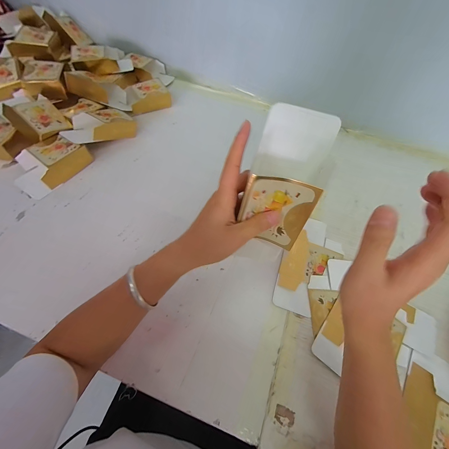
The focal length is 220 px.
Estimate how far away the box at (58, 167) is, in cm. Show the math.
Edges: (21, 189), (85, 145)
True size ≈ 15.6 cm
Apparent size = sqrt((85 - 21)^2 + (189 - 145)^2) = 78 px
Distance = focal length * true size / apparent size = 220 * 15.6 / 78 = 44.0 cm
